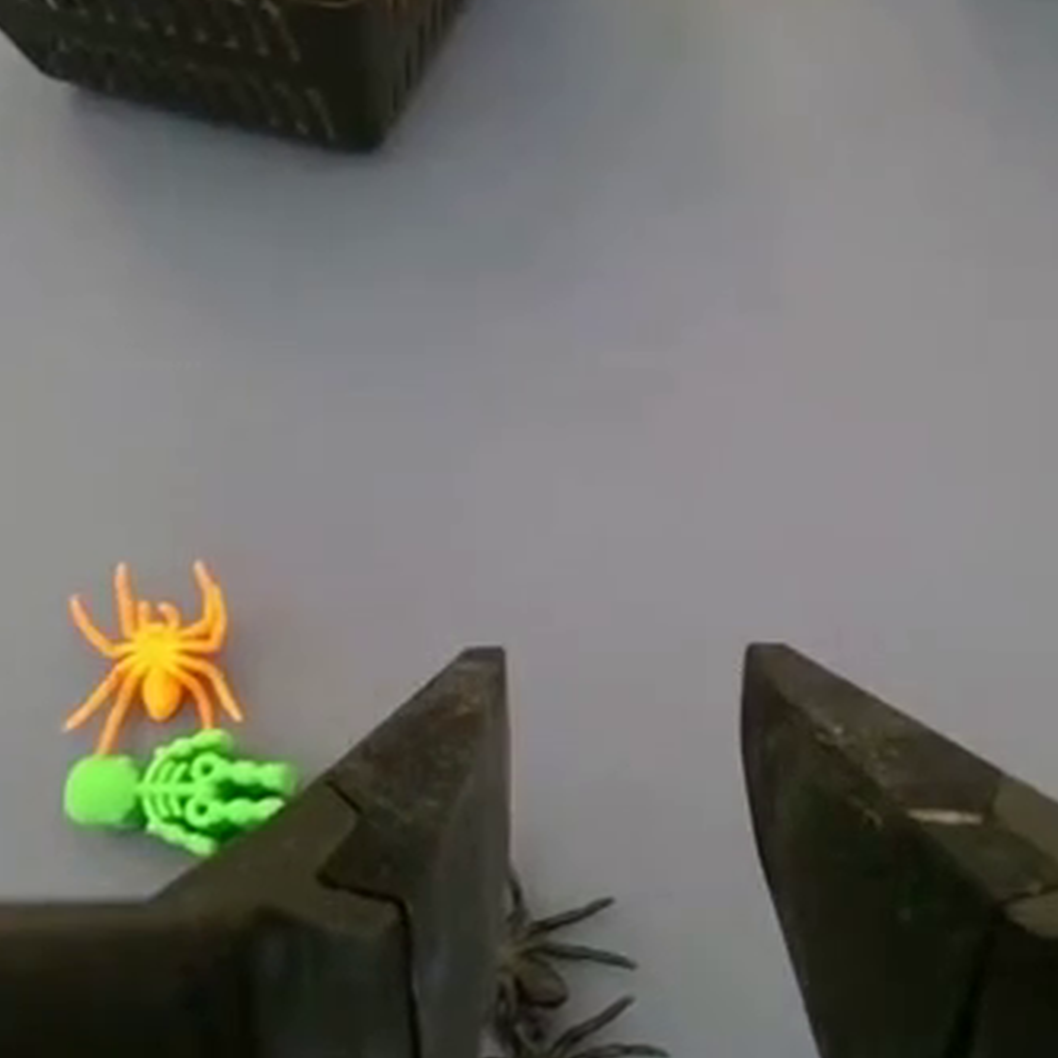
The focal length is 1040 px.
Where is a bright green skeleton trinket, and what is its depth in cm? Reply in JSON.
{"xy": [202, 794], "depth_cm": 16.0}
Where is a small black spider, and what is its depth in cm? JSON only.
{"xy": [532, 950], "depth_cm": 15.6}
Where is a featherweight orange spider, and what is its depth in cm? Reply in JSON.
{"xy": [161, 653], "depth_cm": 17.4}
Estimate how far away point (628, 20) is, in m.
0.24
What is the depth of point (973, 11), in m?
0.24
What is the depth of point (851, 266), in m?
0.21
